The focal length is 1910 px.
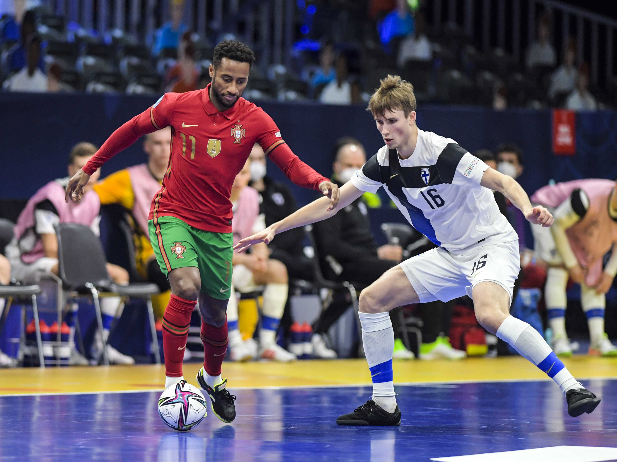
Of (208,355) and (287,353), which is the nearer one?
(208,355)

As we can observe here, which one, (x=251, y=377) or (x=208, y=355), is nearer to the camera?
(x=208, y=355)

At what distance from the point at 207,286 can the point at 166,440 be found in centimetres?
154

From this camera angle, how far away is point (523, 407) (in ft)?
34.7

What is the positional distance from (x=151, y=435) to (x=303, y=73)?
19014 millimetres

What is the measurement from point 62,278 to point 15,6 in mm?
8494

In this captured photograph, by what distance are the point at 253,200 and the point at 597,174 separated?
24.7 ft

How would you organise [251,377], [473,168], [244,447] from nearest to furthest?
[244,447]
[473,168]
[251,377]

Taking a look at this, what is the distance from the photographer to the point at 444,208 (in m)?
9.47

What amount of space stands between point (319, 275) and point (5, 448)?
381 inches

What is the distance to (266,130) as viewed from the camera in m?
9.49

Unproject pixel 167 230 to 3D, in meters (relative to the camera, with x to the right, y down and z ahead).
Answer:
(-0.67, 0.00, 9.09)

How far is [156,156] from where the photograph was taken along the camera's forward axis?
16397mm

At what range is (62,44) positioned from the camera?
2234cm

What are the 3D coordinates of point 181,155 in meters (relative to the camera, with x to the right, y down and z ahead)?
(-0.62, -0.37, 9.29)

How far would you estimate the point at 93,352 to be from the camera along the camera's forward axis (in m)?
16.9

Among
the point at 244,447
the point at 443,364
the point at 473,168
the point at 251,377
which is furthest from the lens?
the point at 443,364

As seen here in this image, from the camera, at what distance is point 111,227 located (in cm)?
1721

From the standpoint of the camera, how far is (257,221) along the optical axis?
56.3 feet

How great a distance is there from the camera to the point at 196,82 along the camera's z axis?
20.9 metres

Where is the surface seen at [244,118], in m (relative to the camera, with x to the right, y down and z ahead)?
(-0.32, -0.56, 9.40)

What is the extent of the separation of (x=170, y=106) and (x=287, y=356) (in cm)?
723

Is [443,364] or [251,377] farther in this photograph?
[443,364]
